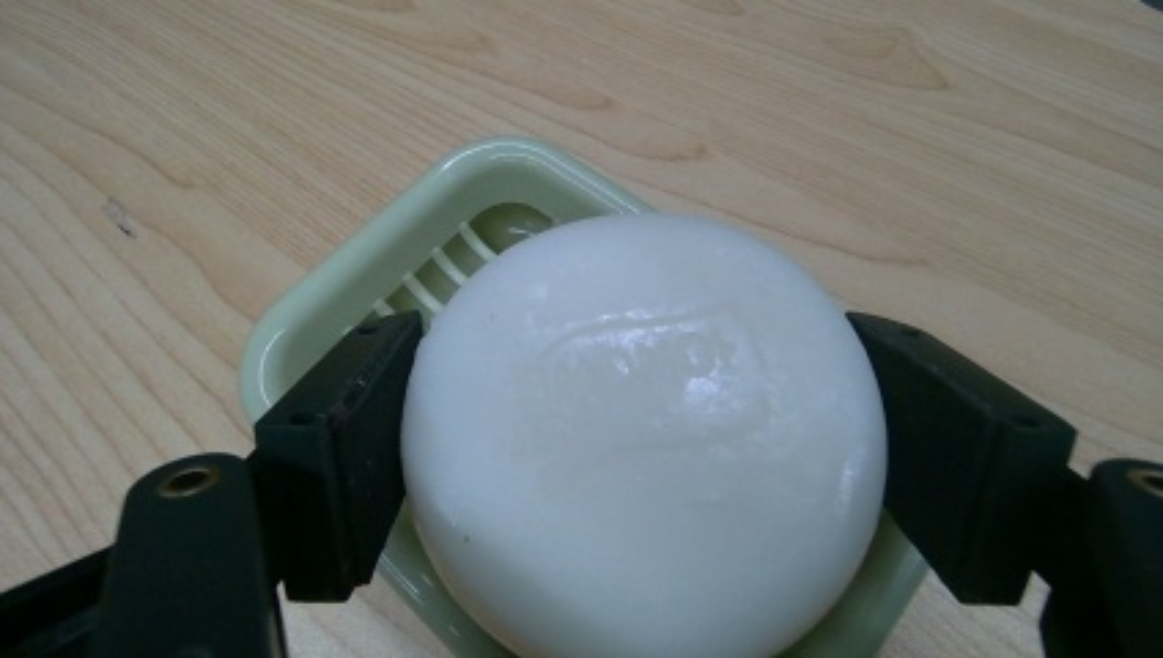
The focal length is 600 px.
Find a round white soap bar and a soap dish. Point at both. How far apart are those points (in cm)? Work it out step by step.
Round white soap bar: pixel (643, 418), depth ≈ 7.1 cm
Soap dish: pixel (506, 187), depth ≈ 13.6 cm
Gap in the image plane ≈ 4.9 cm
Depth gap = 13.6 - 7.1 = 6.5 cm
Distance = √(gap in the image plane² + depth gap²) = √(4.9² + 6.5²) = 8.1 cm
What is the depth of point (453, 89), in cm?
18.7
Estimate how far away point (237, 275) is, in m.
0.162
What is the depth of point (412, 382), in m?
0.082
